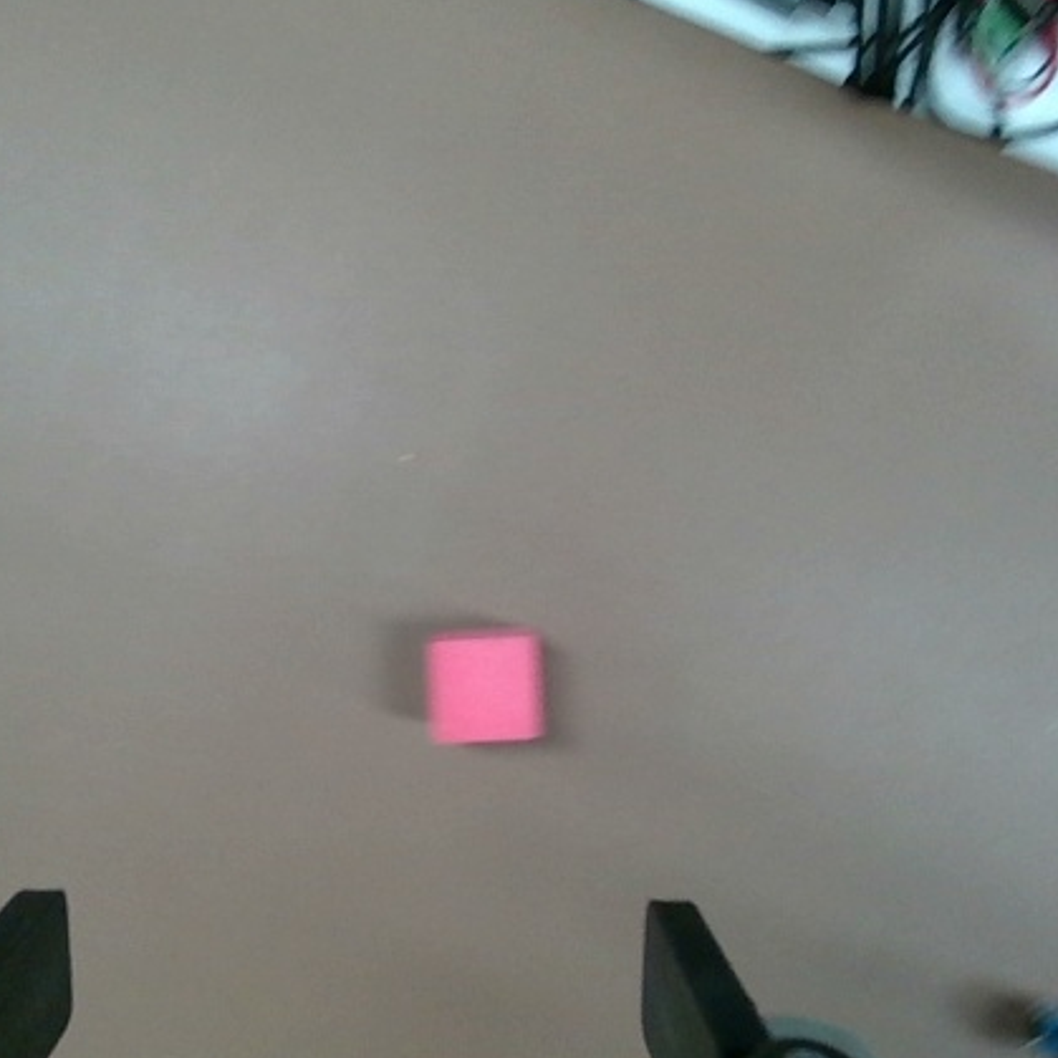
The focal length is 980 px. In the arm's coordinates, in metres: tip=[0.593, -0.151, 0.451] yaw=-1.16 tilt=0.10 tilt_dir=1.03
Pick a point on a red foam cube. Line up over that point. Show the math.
Red foam cube: pixel (488, 693)
Going straight down, the gripper lands at: (445, 688)
Error right in the image: about 0.025 m
Error up in the image: about -0.002 m
Image right, in the arm's axes = (cos(yaw), sin(yaw)) = (cos(-1.16), sin(-1.16)) = (0.399, -0.917)
Image up, in the arm's axes = (-sin(yaw), cos(yaw)) = (0.917, 0.399)
Move = error right * image right + error up * image up = 0.025 * (0.399, -0.917) + (-0.002) * (0.917, 0.399) = (0.008, -0.024) m
Target = tip + move = (0.593, -0.151) + (0.008, -0.024) = (0.601, -0.175) m
Distance to move = sqrt(0.008^2 + (-0.024)^2) = 0.025 m
Lined up before the move (within 0.02 m)? 0.025 >= 0.02, so no
